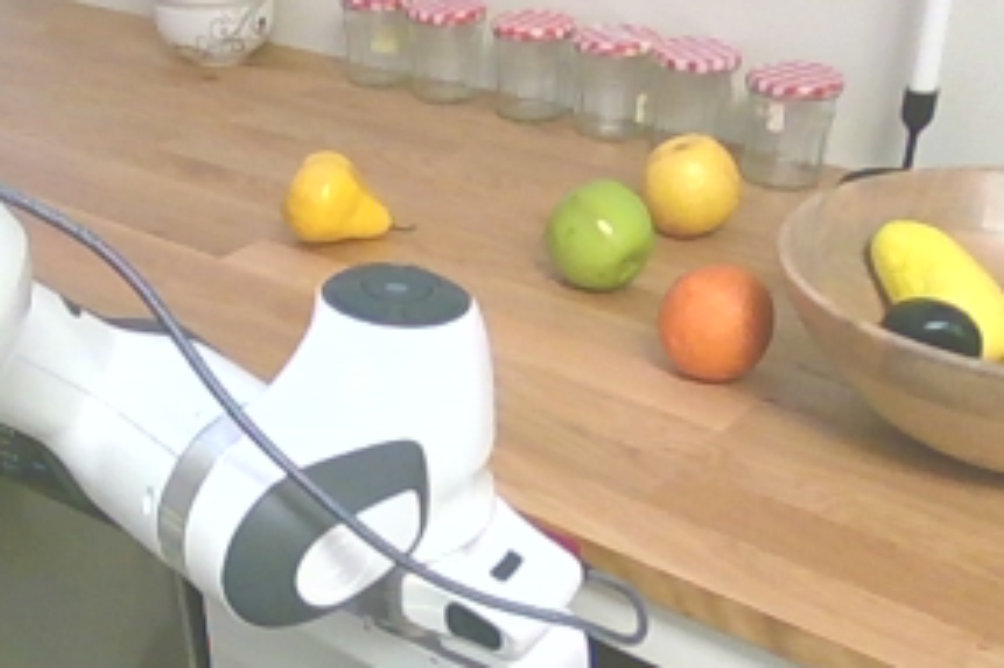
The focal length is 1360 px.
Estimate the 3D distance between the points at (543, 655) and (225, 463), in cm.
19.8
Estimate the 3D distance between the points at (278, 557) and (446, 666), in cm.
19.2
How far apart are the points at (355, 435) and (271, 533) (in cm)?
5.8
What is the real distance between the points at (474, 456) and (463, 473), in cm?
1.0
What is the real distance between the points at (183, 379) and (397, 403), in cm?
10.1
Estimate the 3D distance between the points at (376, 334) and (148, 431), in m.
0.111
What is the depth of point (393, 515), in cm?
58.9
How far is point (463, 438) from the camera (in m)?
0.627
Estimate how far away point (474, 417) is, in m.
0.626
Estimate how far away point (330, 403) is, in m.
0.581
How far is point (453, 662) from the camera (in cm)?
72.1
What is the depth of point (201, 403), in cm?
60.4
